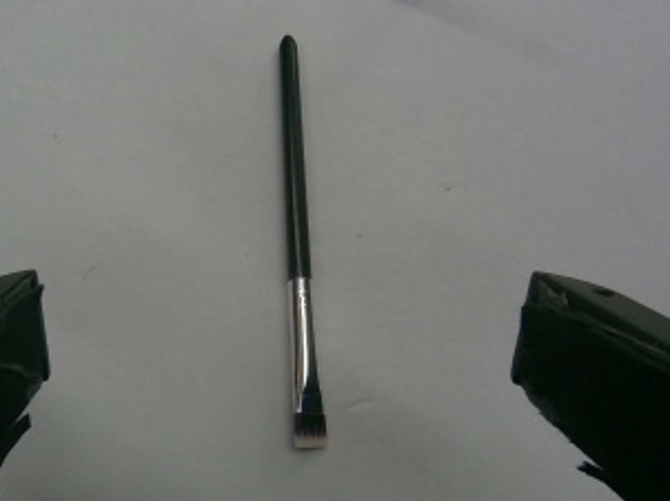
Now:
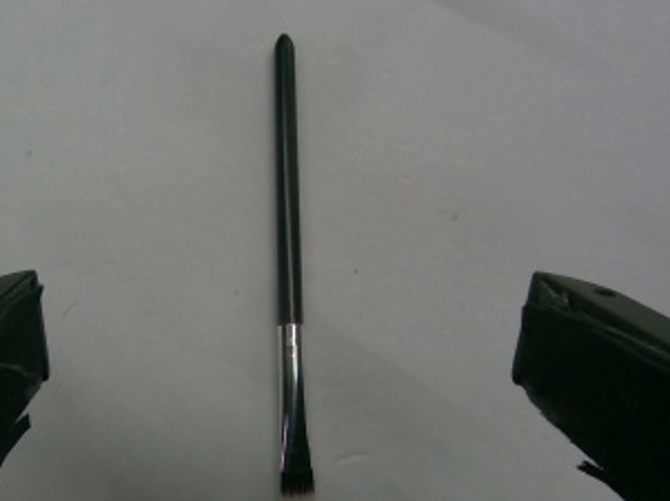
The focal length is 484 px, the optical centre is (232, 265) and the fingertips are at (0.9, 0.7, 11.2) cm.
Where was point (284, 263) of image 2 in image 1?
[292, 226]
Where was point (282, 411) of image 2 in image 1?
[294, 359]
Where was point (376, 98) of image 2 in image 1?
[373, 89]
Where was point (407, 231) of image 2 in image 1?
[406, 201]
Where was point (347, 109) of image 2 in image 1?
[347, 98]
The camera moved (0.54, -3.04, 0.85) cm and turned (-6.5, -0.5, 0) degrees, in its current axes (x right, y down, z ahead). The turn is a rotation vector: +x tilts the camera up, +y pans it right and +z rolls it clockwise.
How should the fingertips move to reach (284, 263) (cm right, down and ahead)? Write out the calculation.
Match in image 1: (292, 226)
Lens distortion: small
Without the rotation = (292, 226) rotated by (6.5, 0.5, 0) degrees = (297, 170)
Disparity in y = 170 - 263 = -93 px
Pixels from centre = 170 - 265 = -95 px
Depth = (focal length * move down - pixels from centre * move ahead) / disparity = (484 * (-3.04) - (-95) * 0.85) / (-93) = (-1471.36 - (-80.75)) / (-93) = -1390.61 / (-93) = 15.0 cm
Right of the camera = (x - centre x) * depth / focal length = (284 - 232) * 15.0 / 484 = 1.6 cm
Down from the camera = (y - centre y) * depth / focal length = (263 - 265) * 15.0 / 484 = -0.1 cm
Offset = (right, down, depth) - fingertips = (1.6, -0.1, 15.0) - (0.9, 0.7, 11.2) = (0.7, -0.8, 3.8) cm
Between the fingers? no
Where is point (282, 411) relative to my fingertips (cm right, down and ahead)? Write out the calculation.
Match in image 1: (294, 359)
Lens distortion: small
Without the rotation = (294, 359) rotated by (6.5, 0.5, 0) degrees = (297, 303)
Disparity in y = 303 - 411 = -108 px
Pixels from centre = 303 - 265 = 38 px
Depth = (focal length * move down - pixels from centre * move ahead) / disparity = (484 * (-3.04) - 38 * 0.85) / (-108) = (-1471.36 - 32.3) / (-108) = -1503.66 / (-108) = 13.9 cm
Right of the camera = (x - centre x) * depth / focal length = (282 - 232) * 13.9 / 484 = 1.4 cm
Down from the camera = (y - centre y) * depth / focal length = (411 - 265) * 13.9 / 484 = 4.2 cm
Offset = (right, down, depth) - fingertips = (1.4, 4.2, 13.9) - (0.9, 0.7, 11.2) = (0.5, 3.5, 2.7) cm
Between the fingers? no
